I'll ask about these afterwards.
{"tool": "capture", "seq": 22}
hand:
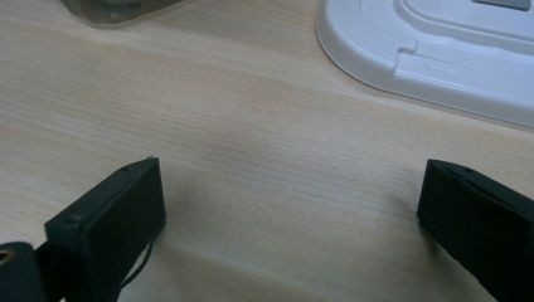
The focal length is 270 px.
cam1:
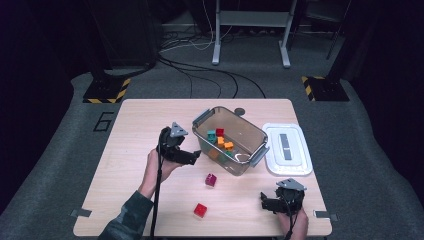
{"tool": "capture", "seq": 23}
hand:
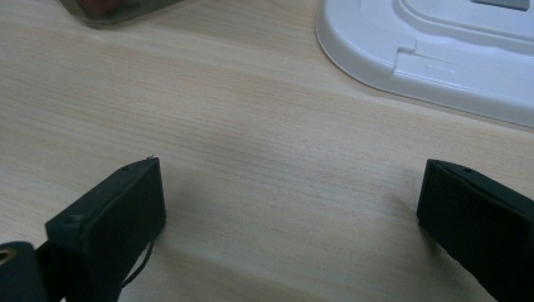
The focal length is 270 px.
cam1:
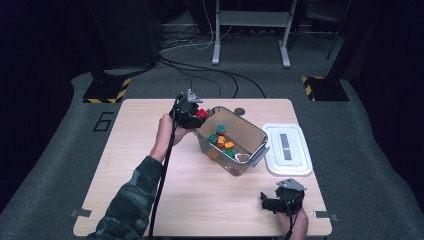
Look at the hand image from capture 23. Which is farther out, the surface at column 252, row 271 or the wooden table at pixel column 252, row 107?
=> wooden table at pixel column 252, row 107
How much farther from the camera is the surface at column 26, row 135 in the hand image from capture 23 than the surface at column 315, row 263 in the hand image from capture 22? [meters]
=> 0.023
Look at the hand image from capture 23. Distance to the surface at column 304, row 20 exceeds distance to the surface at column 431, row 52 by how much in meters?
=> 0.024
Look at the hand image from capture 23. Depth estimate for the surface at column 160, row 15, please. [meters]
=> 0.148
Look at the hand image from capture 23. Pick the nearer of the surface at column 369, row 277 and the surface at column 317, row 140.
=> surface at column 369, row 277
